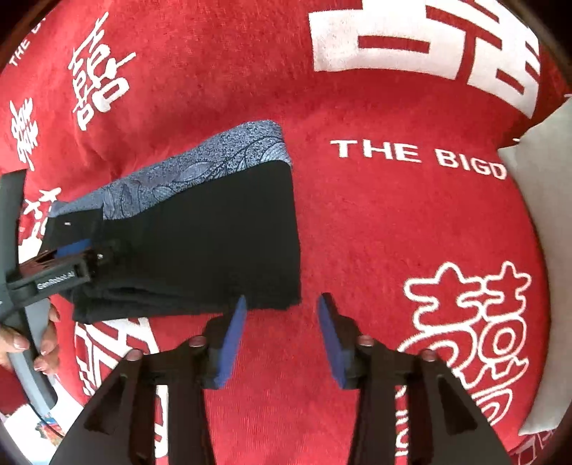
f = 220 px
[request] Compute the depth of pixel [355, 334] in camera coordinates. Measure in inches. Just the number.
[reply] 3.3
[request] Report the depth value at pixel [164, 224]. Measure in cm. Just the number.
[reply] 17.1
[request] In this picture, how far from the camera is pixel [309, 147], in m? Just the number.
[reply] 0.208
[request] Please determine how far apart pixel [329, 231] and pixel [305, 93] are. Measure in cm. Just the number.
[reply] 15.1
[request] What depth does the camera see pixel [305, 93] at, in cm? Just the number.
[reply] 19.3
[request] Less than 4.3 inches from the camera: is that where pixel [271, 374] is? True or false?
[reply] False
